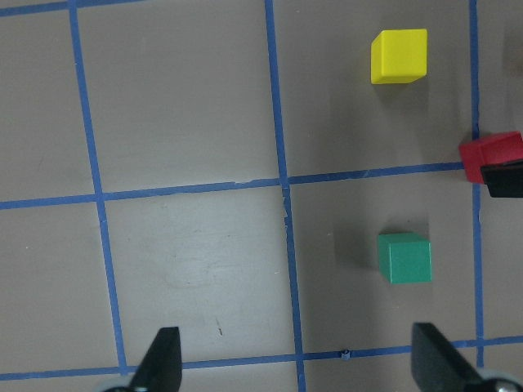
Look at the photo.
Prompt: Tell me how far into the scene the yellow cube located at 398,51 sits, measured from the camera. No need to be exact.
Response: The depth is 42cm.

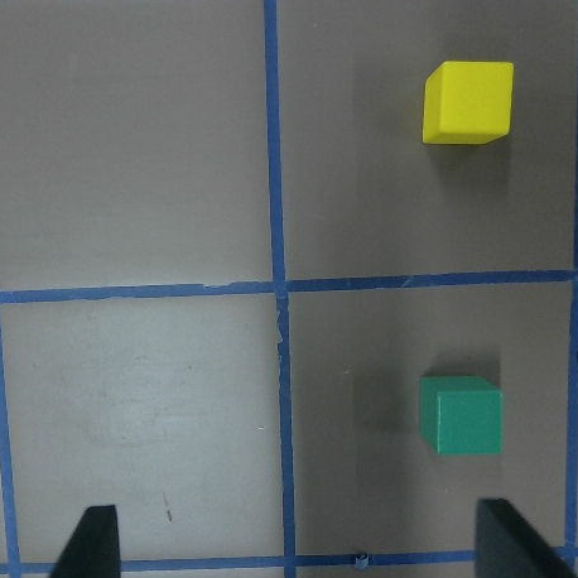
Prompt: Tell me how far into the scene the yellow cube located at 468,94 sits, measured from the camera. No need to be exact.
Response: The depth is 41cm.

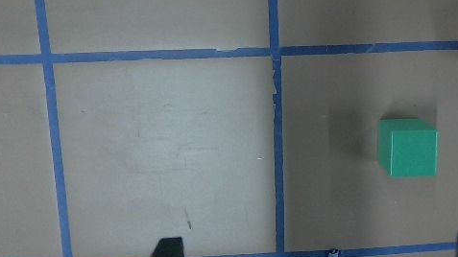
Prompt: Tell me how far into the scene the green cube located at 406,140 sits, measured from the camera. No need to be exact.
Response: The depth is 46cm.

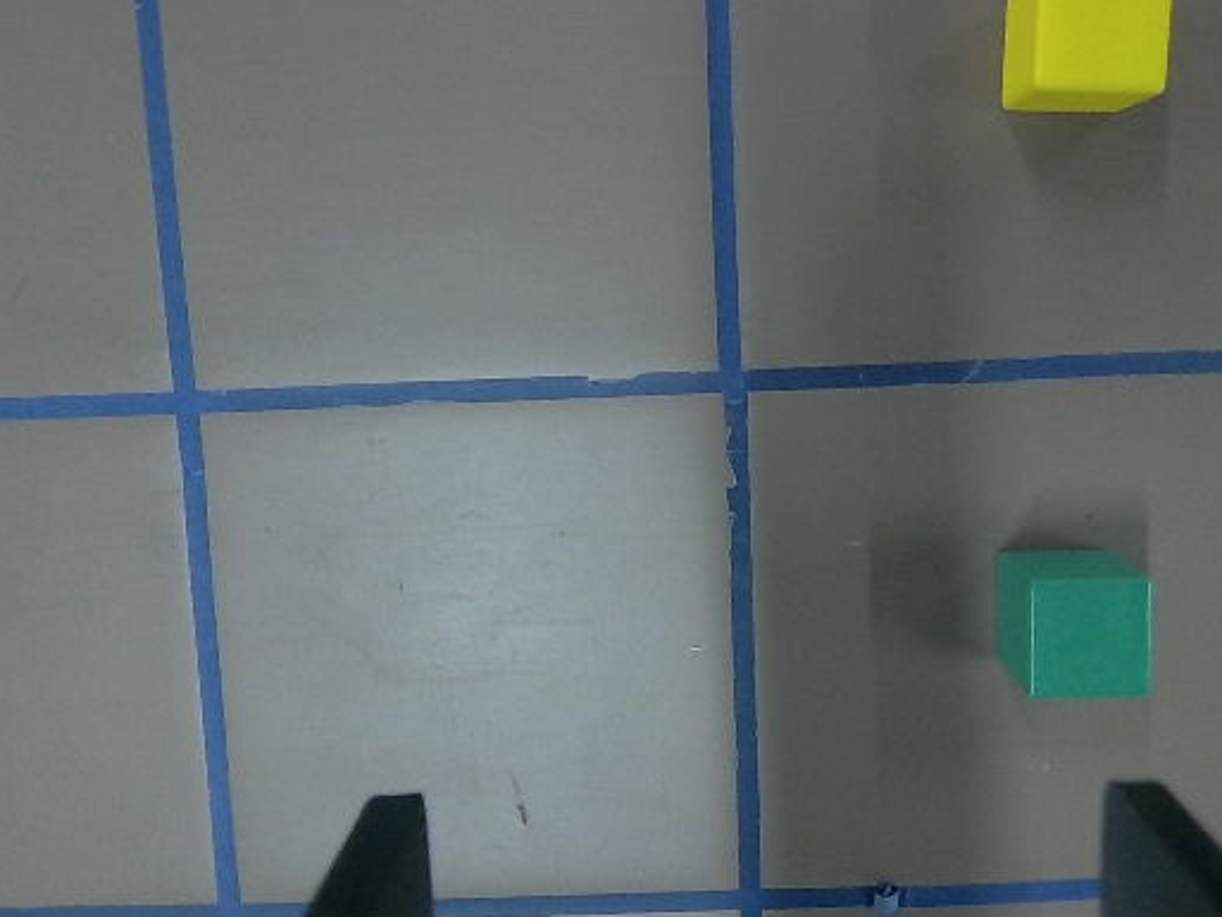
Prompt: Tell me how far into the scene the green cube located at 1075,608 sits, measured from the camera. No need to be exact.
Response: The depth is 44cm.

